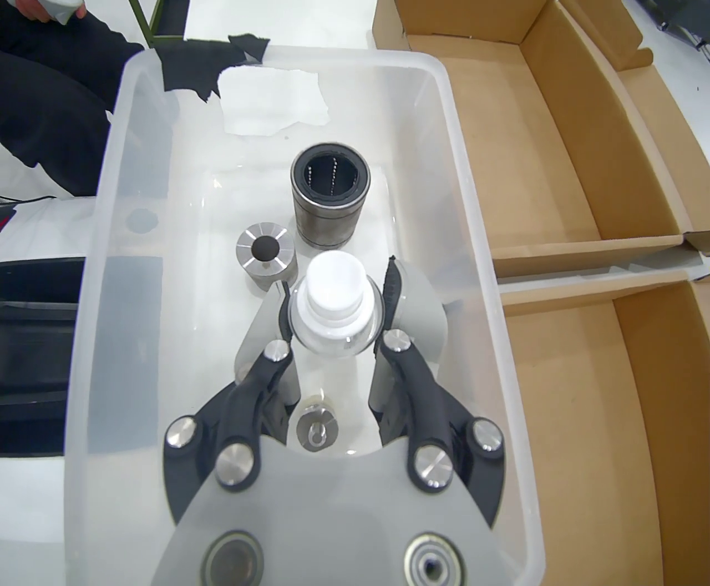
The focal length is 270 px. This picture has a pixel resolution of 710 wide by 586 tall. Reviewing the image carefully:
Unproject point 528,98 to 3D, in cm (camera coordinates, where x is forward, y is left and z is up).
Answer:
(29.6, -22.0, 22.0)

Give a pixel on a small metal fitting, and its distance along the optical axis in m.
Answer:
(315, 428), 0.150 m

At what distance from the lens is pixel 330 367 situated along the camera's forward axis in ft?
0.680

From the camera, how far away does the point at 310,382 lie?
203mm

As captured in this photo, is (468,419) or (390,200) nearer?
(468,419)

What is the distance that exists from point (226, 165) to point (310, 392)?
0.209m

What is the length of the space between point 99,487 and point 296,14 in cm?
45.9

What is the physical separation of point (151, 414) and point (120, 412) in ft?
0.137

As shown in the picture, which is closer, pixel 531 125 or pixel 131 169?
pixel 131 169

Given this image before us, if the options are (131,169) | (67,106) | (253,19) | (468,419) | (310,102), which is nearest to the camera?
(468,419)

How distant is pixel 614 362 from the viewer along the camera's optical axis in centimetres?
22.5

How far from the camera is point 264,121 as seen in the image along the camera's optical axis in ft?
0.650

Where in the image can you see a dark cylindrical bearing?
[329, 195]

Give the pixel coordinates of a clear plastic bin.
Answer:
(472,222)

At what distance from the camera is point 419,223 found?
20.2 cm

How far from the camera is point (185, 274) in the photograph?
8.25 inches

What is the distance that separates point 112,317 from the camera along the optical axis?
0.403 ft

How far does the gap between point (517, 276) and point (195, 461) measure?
0.814 ft

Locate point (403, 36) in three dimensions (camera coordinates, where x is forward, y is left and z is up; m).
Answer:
(0.216, -0.050, 0.213)

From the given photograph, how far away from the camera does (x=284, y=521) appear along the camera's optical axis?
4.8 centimetres
